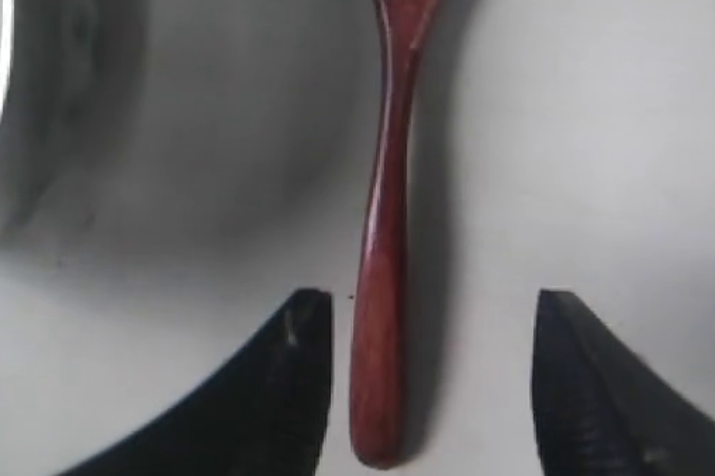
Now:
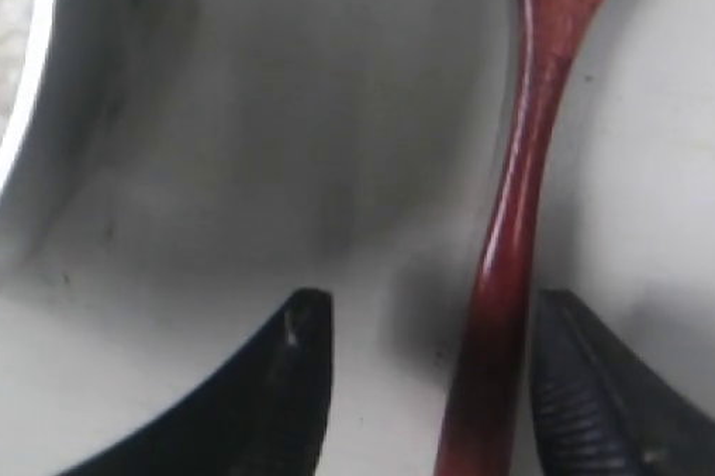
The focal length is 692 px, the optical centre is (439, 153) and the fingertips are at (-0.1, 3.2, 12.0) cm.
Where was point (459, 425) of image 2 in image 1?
[362, 347]
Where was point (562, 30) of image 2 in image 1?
[409, 30]
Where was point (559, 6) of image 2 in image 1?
[405, 12]
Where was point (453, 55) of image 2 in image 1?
[338, 58]
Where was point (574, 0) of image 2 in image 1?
[416, 7]
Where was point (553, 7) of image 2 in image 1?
[401, 14]
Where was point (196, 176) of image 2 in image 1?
[150, 170]
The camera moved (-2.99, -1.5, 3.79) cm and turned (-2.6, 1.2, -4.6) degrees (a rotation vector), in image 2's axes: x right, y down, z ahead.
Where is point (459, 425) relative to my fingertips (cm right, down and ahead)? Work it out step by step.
Same point in image 1: (362, 347)
Lens distortion: small
Corrected for the turn = (362, 347) rotated by (2.6, -1.2, 4.6) degrees = (334, 307)
Disparity in x = 334 - 459 = -125 px
Pixels from centre = 334 - 439 = -105 px
Depth = (focal length · move right - pixels from centre · move ahead) / disparity = (692 · (-2.99) - (-105) · 3.79) / (-125) = (-2069.08 - (-397.95)) / (-125) = -1671.13 / (-125) = 13.4 cm
Right of the camera = (x - centre x) · depth / focal length = (459 - 439) · 13.4 / 692 = 0.4 cm
Down from the camera = (y - centre y) · depth / focal length = (425 - 153) · 13.4 / 692 = 5.3 cm
From the fingertips = (right, down, depth) - fingertips = (0.4, 5.3, 13.4) - (-0.1, 3.2, 12.0) = (0.5, 2.1, 1.4) cm
Would closing now pinch that exact spot? no
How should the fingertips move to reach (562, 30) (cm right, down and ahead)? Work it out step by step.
Same point in image 1: (409, 30)
Lens distortion: small
Corrected for the turn = (409, 30) rotated by (2.6, -1.2, 4.6) degrees = (405, -5)
Disparity in x = 405 - 562 = -157 px
Pixels from centre = 405 - 439 = -34 px
Depth = (focal length · move right - pixels from centre · move ahead) / disparity = (692 · (-2.99) - (-34) · 3.79) / (-157) = (-2069.08 - (-128.86)) / (-157) = -1940.22 / (-157) = 12.4 cm
Right of the camera = (x - centre x) · depth / focal length = (562 - 439) · 12.4 / 692 = 2.2 cm
Down from the camera = (y - centre y) · depth / focal length = (30 - 153) · 12.4 / 692 = -2.2 cm
From the fingertips = (right, down, depth) - fingertips = (2.2, -2.2, 12.4) - (-0.1, 3.2, 12.0) = (2.3, -5.4, 0.4) cm
Would closing now pinch that exact spot? no
